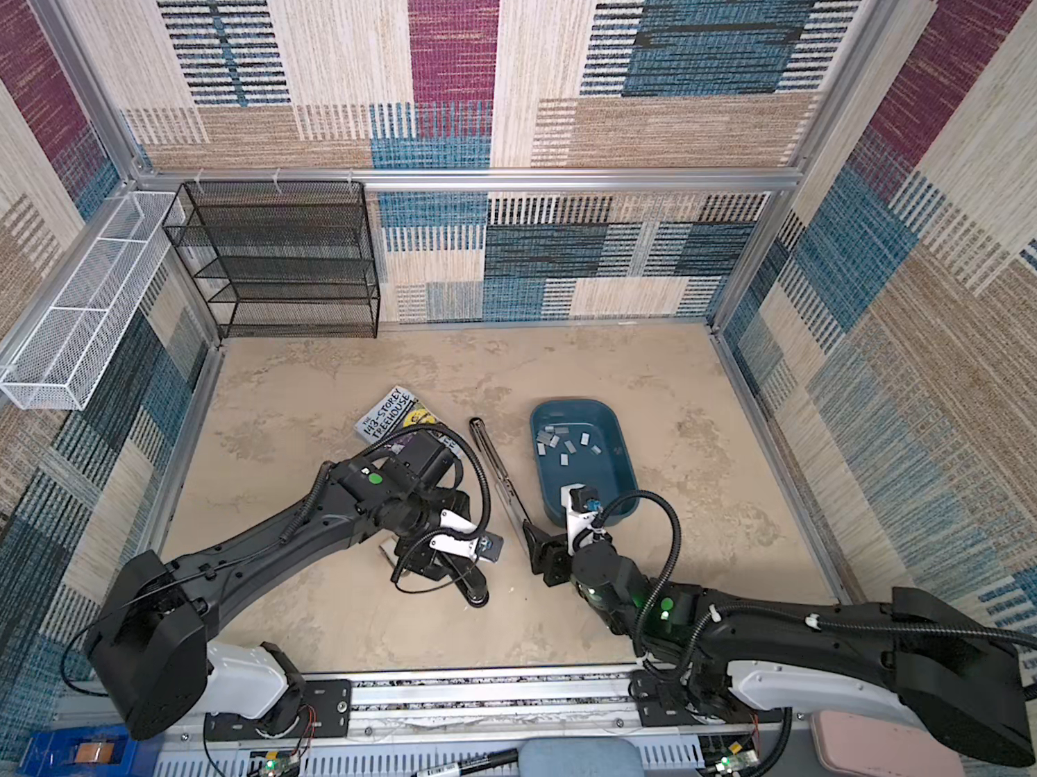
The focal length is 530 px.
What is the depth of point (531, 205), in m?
1.044
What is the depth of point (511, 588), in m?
0.857
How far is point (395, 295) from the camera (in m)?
1.204
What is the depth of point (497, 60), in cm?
82.3
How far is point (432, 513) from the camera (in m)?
0.690
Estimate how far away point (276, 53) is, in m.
0.807
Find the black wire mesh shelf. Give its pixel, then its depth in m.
(270, 254), 1.123 m
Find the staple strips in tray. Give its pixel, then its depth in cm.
(549, 438), 102.7 cm
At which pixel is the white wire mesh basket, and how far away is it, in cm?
(52, 372), 70.4 cm
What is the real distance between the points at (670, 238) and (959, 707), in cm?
88.3
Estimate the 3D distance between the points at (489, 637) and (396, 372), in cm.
55.8
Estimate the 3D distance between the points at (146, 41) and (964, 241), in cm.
116.5
